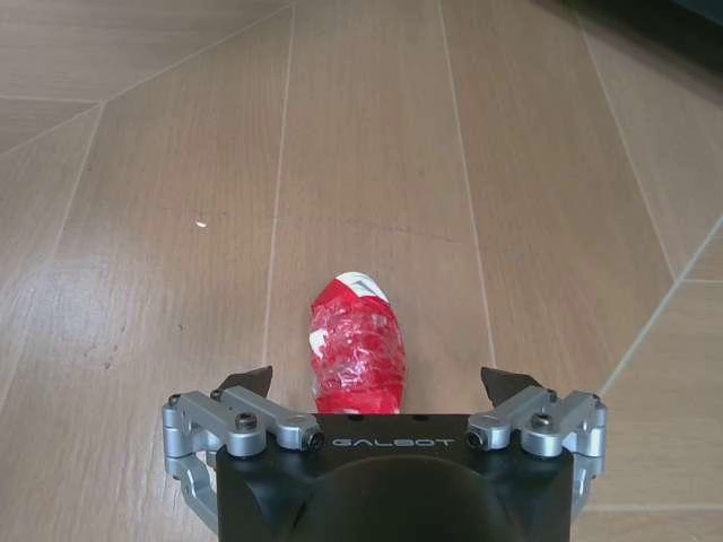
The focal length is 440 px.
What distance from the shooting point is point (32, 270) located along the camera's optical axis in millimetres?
277

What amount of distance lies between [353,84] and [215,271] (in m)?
0.19

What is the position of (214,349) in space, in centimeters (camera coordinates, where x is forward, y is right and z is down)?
(26.0, -8.4, 4.5)

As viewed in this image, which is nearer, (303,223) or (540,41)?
(303,223)

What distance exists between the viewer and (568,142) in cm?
34.3

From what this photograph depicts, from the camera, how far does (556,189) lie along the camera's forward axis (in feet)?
1.07

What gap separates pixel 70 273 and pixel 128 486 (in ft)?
0.45

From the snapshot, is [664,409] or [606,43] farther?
[606,43]

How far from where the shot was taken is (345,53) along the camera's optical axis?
1.217ft

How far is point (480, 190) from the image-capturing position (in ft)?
1.05

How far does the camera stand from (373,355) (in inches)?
7.74

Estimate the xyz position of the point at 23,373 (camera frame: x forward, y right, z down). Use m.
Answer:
(0.248, -0.188, 0.057)

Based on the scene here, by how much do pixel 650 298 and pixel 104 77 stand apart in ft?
1.42

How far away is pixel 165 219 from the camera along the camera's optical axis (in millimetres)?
297

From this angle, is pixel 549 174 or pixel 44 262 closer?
pixel 44 262

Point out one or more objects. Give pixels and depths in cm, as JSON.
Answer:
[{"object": "crumpled red wrapper", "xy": [358, 356], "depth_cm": 19.6}]

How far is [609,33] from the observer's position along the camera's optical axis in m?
0.40

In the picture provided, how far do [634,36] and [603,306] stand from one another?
0.925 ft
